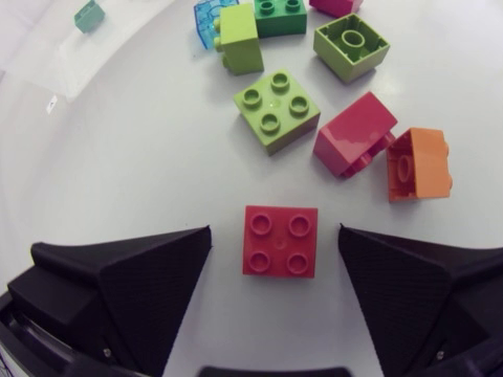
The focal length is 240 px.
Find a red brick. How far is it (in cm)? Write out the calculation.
Position in the image: (279, 241)
Endpoints: (244, 240), (316, 243)
Size in the image = sqrt((316 - 244)**2 + (243 - 240)**2) = 72 px
True size ~ 3.1 cm
Distance = focal length * true size / size in the image = 240 * 3.1 / 72 = 10.3 cm
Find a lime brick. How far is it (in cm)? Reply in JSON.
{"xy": [276, 105], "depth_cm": 11.1}
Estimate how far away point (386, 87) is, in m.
0.129
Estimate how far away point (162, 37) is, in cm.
15.1
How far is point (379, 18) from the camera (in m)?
0.140
